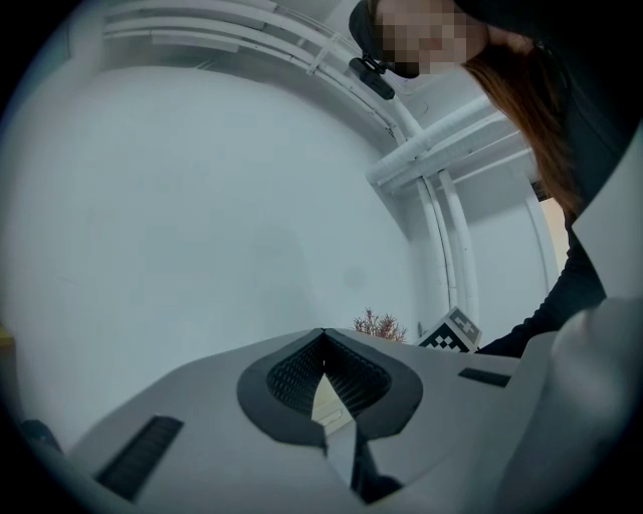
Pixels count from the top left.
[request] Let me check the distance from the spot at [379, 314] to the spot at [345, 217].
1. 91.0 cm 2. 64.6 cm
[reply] 2.
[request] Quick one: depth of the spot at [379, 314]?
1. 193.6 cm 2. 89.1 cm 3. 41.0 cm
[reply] 2.
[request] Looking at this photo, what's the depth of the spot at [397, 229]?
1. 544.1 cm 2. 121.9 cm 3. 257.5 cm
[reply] 2.
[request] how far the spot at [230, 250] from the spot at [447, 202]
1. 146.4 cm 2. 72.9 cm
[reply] 1.
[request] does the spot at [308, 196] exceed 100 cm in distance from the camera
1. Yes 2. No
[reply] 2.
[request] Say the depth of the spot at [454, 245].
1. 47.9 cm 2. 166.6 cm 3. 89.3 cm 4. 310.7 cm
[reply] 3.
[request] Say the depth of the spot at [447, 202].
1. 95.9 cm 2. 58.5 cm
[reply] 1.
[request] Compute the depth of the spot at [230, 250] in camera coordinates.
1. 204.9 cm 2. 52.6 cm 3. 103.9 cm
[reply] 2.
